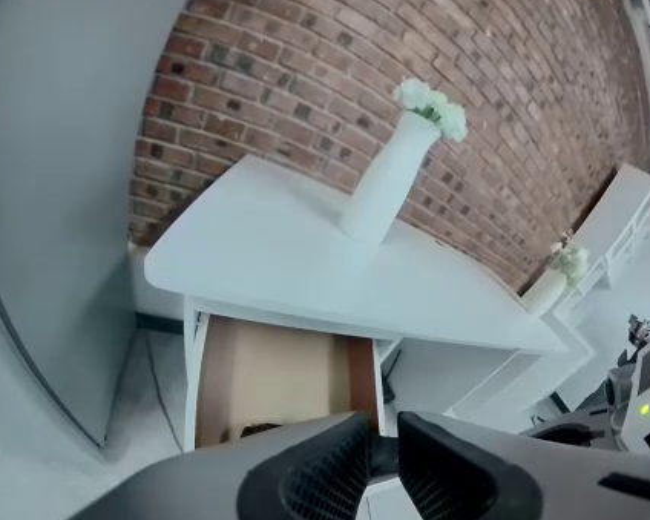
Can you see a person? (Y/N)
N
